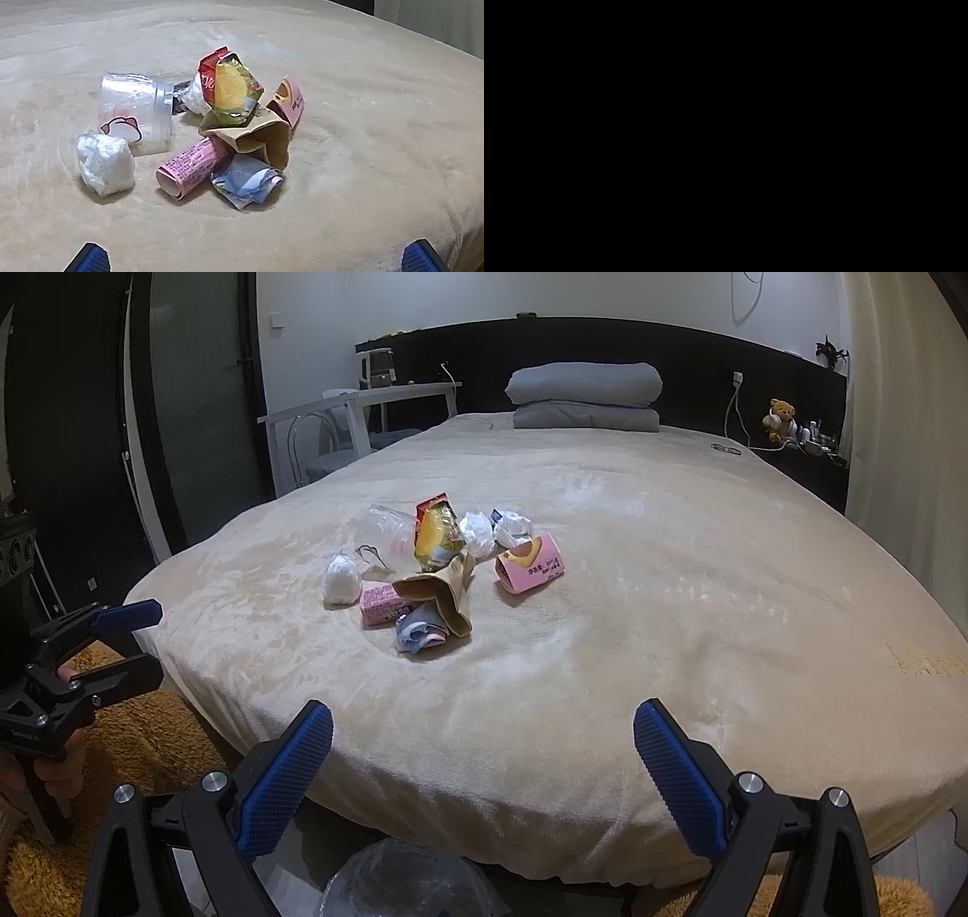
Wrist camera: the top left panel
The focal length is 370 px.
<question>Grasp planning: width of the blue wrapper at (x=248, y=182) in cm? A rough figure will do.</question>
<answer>~5 cm</answer>
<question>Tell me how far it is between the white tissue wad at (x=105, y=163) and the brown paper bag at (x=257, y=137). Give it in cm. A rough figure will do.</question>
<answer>~13 cm</answer>
